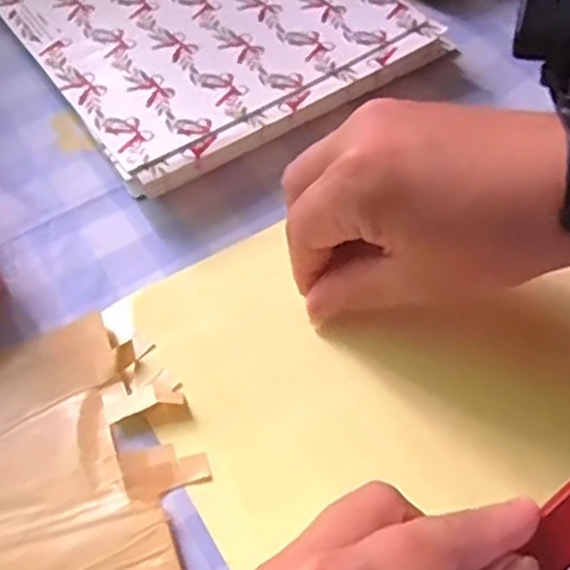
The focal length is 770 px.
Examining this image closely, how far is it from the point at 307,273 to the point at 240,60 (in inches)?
5.18

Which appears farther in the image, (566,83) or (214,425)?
(214,425)

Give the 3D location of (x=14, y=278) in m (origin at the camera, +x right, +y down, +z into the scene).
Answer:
(-0.119, -0.003, 0.334)

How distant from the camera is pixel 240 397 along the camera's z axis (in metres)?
0.300

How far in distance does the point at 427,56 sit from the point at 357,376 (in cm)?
18.2

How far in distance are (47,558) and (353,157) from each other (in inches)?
6.74

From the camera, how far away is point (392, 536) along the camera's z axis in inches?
8.07

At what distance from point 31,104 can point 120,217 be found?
99mm

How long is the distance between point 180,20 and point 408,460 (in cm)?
25.0

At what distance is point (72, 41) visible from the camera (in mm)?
386

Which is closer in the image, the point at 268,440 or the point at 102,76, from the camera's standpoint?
the point at 268,440

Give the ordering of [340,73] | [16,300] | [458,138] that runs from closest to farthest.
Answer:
[458,138] < [16,300] < [340,73]

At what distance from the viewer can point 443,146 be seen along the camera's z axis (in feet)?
0.804

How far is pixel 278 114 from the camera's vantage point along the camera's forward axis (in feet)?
1.158

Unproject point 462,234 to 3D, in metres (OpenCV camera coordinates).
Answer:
(0.057, -0.017, 0.250)

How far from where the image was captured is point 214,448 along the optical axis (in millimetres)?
289

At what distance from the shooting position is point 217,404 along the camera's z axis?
0.978 ft

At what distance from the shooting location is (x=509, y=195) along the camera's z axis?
242mm

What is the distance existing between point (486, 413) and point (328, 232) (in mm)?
91

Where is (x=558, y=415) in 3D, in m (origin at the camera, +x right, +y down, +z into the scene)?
(0.101, 0.048, 0.293)

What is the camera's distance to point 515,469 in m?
0.282

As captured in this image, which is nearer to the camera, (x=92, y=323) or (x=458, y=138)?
(x=458, y=138)

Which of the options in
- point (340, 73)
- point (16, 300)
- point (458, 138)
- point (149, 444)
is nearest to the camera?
point (458, 138)
